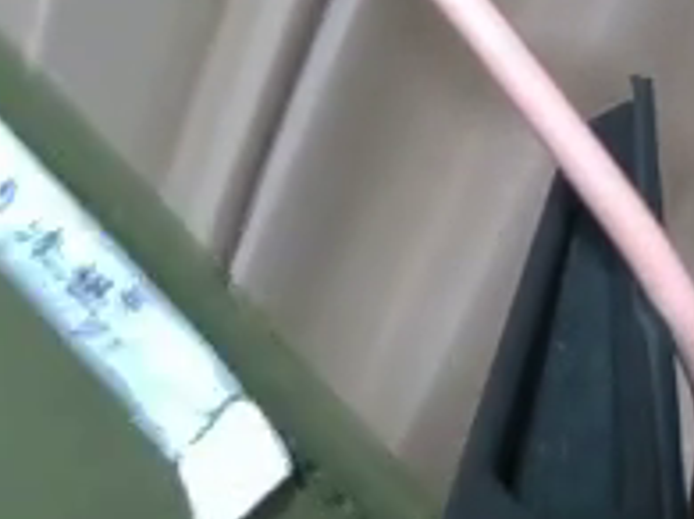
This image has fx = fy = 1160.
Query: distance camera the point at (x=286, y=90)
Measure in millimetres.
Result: 812mm.
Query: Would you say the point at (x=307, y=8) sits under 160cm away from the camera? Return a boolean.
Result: True
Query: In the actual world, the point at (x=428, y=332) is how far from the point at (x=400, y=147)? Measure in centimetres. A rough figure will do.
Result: 15cm.
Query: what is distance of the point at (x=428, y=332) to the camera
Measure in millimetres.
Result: 869mm.
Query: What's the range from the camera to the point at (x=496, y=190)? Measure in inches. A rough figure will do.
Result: 31in.
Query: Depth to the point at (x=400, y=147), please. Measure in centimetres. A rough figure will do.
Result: 79cm.
